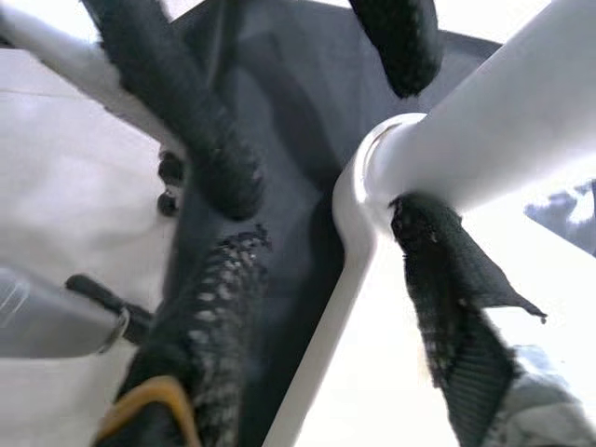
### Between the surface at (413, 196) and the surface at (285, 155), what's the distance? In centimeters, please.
7.6 cm

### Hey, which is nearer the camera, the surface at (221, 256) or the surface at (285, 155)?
the surface at (221, 256)

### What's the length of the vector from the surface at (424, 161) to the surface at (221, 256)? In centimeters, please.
5.8 cm

